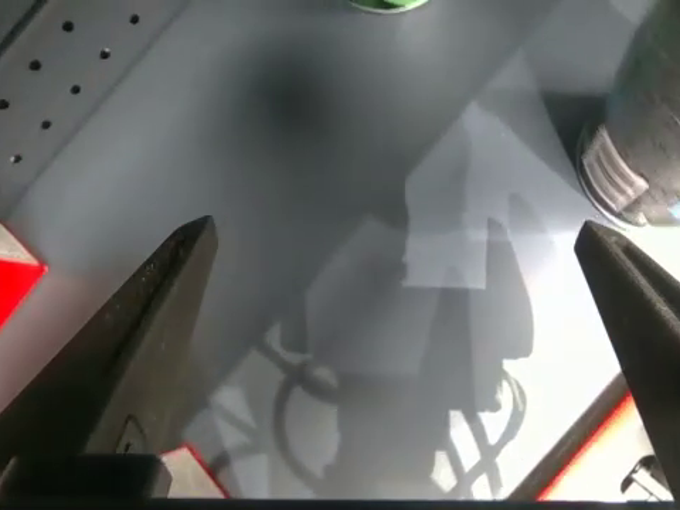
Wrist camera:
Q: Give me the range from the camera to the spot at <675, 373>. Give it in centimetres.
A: Roughly 8.0 centimetres from the viewpoint.
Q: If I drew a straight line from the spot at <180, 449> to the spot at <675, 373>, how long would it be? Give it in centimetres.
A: Just about 20.0 centimetres.
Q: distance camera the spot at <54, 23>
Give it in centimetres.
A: I'd say 23.2 centimetres.
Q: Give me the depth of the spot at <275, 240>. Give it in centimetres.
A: Around 22.3 centimetres.
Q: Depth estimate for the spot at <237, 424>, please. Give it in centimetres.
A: The spot at <237, 424> sits about 21.1 centimetres away.
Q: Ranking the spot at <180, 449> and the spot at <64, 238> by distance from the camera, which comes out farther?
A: The spot at <64, 238>.
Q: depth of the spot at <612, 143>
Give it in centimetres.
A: The camera is 16.3 centimetres from the spot at <612, 143>.
